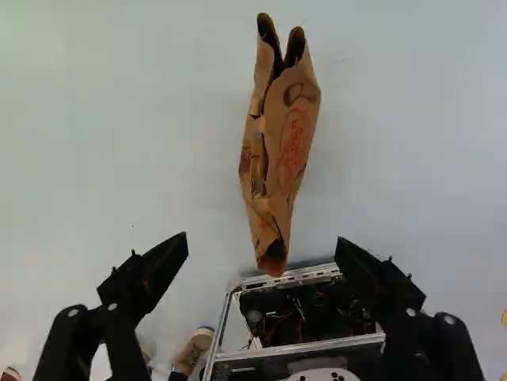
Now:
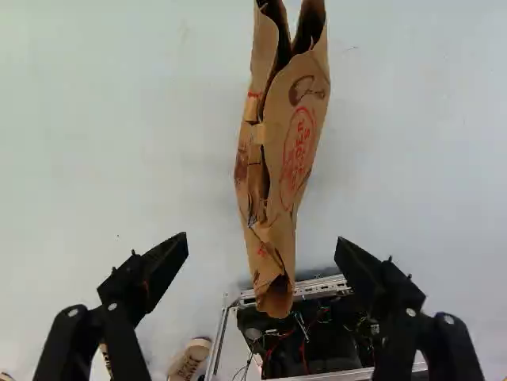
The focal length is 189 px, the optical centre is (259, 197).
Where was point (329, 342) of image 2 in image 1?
[324, 323]
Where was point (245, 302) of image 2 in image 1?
[247, 287]
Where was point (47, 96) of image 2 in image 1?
[77, 100]
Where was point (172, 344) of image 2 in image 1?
[176, 334]
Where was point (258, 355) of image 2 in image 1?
[258, 338]
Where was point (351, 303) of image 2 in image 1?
[344, 288]
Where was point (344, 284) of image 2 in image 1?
[338, 270]
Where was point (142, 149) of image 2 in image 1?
[159, 147]
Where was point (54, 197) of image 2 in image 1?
[76, 190]
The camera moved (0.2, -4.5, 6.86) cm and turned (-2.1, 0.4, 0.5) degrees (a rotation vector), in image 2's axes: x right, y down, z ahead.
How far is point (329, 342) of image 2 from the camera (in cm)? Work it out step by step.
Same point in image 1: (324, 323)
Lens distortion: small
Corrected for the turn = (324, 323) rotated by (2.1, -0.4, -0.5) degrees = (322, 312)
Parallax in y = 312 - 342 = -30 px
Pixels from centre = 312 - 197 = 115 px
Depth = (focal length · move down - pixels from centre · move ahead) / parallax = (189 · (-4.5) - 115 · 6.86) / (-30) = (-850.5 - 788.9) / (-30) = -1639.4 / (-30) = 54.6 cm
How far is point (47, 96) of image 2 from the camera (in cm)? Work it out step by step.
Same point in image 1: (77, 100)
Lens distortion: too large to triangulate
Depth by eye ≈ 48.9 cm
